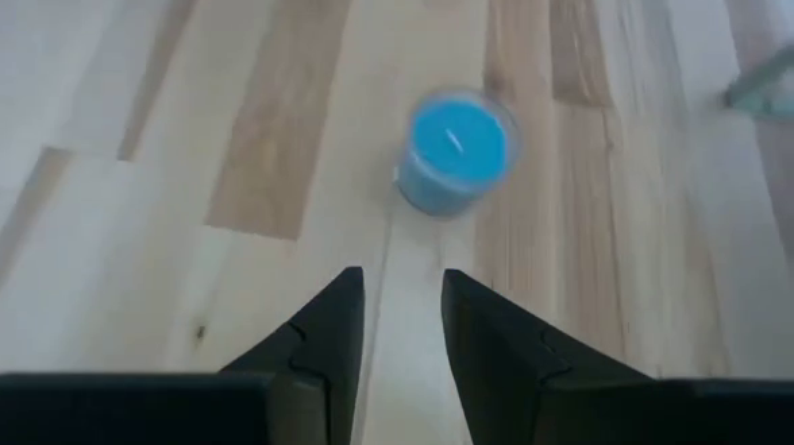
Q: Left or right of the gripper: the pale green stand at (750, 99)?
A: Right, judging by the image.
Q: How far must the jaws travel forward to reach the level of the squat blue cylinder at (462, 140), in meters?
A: Something like 0.103 meters.
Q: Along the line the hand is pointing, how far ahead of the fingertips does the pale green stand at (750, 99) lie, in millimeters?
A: Approx. 183 millimeters.
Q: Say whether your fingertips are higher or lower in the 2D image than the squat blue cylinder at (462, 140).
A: In the 2D image, the fingertips appear lower than the squat blue cylinder at (462, 140).
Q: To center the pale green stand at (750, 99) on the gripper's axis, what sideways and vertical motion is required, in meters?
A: Move 0.228 meters to the right and 0.027 meters up.
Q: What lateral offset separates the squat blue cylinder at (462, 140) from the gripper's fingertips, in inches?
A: Maybe 1.3 inches to the right.
